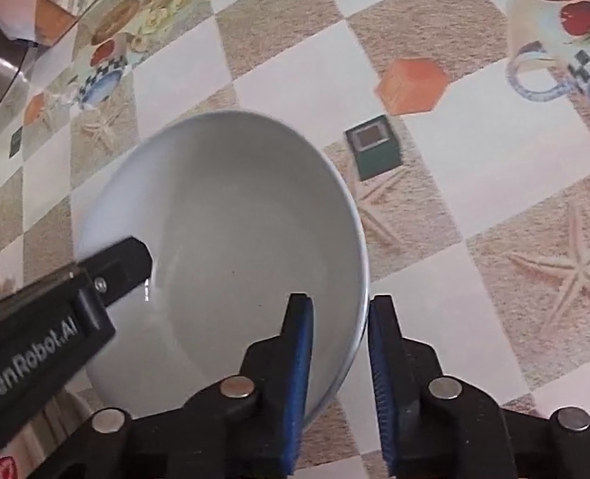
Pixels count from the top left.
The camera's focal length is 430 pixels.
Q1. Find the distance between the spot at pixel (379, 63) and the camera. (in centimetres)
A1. That's 17.6 centimetres.

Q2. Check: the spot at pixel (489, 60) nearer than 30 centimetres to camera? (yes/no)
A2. yes

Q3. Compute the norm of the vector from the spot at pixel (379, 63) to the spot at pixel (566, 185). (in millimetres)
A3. Around 98 millimetres, point to point.

